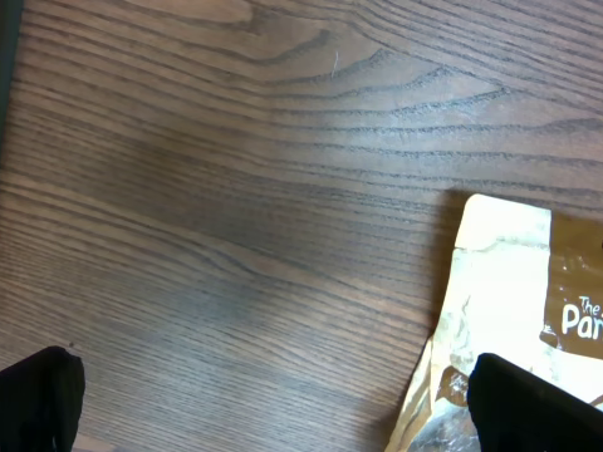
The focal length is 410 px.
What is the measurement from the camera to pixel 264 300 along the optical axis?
242 millimetres

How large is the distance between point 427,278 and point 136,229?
171 mm

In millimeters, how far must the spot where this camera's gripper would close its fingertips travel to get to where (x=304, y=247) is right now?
141

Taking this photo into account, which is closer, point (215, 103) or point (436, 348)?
point (215, 103)

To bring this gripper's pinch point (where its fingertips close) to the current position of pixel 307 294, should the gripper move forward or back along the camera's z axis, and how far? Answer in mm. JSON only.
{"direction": "forward", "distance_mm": 146}

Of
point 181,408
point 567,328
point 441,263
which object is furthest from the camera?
point 181,408

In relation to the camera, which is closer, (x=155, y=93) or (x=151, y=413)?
(x=155, y=93)

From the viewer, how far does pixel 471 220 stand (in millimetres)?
206

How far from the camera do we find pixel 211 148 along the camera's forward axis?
0.725 ft

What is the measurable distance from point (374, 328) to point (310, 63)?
0.154 meters

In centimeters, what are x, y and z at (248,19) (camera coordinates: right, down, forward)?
(-2.8, -10.6, 20.6)

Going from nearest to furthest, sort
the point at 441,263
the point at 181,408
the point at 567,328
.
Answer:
the point at 567,328
the point at 441,263
the point at 181,408

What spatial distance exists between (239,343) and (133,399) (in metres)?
0.083

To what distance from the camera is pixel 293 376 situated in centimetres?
25.3

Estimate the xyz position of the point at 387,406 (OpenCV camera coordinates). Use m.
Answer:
(0.053, 0.113, 0.258)

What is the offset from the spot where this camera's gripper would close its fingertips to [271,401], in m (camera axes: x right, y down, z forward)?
(-0.011, 0.077, 0.163)

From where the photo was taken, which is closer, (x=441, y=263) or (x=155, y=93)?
(x=155, y=93)

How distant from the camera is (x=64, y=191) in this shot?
225mm

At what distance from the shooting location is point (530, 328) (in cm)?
20.3

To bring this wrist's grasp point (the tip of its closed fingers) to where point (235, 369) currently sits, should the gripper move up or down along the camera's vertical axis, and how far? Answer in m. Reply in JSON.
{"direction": "down", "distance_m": 0.056}

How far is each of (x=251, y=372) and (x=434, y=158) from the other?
0.165 metres

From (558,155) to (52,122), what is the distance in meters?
0.275

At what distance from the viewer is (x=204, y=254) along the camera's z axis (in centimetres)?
23.5

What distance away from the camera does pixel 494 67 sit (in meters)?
0.213

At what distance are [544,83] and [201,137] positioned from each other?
0.180 m

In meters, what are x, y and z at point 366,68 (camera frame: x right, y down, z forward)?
(0.033, -0.081, 0.213)

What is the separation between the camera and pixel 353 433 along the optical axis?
0.263m
